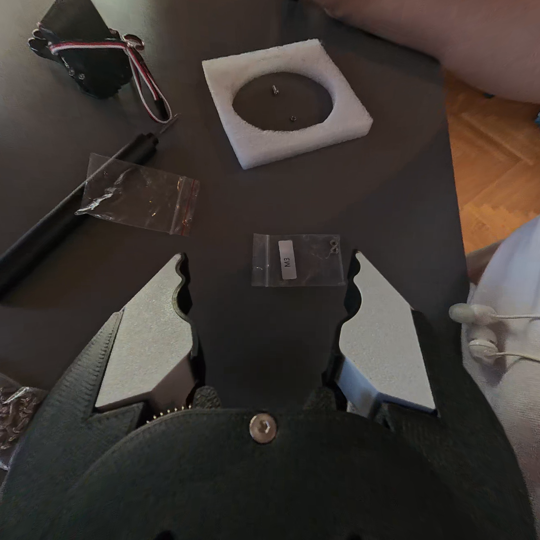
How far does the black rod at (58, 210) lie from the point of view of this shot?
Answer: 15.4cm.
i need the depth for the dark table at (292, 198)
Answer: 17.7cm.
Need depth of the point at (372, 186) from the camera.
Answer: 18.3cm.
What's the distance to the point at (292, 161) from the camera position?
Answer: 19.0cm.
Looking at this photo, what's the depth of the point at (459, 3)?
Answer: 19.9cm.
Which is closer to the camera if you compare the point at (203, 101) and the point at (31, 248)?
Answer: The point at (31, 248).
If I'm looking through this camera, how far away is the point at (270, 322)?
Answer: 14.7cm.
